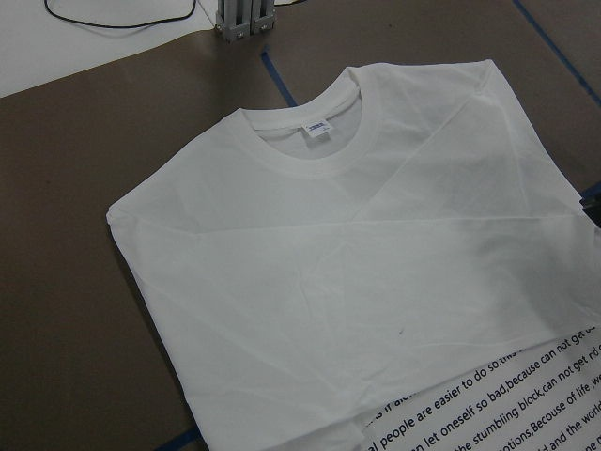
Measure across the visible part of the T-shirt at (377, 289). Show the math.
Actual size ≈ 33.9 cm
Edges: (305, 104), (417, 390)
Apparent size = √((417 − 305)² + (390 − 104)²) = 307 px
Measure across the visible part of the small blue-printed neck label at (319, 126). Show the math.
Actual size ≈ 3.0 cm
Edges: (306, 132), (329, 123)
Apparent size = √((329 − 306)² + (132 − 123)²) = 25 px
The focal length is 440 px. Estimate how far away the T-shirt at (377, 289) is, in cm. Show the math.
Depth = focal length × actual size ÷ apparent size = 440 × 33.9 ÷ 307 = 48.6 cm
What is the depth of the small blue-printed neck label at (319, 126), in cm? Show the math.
Depth = focal length × actual size ÷ apparent size = 440 × 3.0 ÷ 25 = 52.8 cm
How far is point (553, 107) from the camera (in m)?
0.58
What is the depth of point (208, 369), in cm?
40.3
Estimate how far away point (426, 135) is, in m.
0.54
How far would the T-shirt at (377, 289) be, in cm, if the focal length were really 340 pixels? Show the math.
Depth = focal length × actual size ÷ apparent size = 340 × 33.9 ÷ 307 = 37.5 cm
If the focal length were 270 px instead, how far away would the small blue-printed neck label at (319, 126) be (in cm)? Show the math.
Depth = focal length × actual size ÷ apparent size = 270 × 3.0 ÷ 25 = 32.4 cm
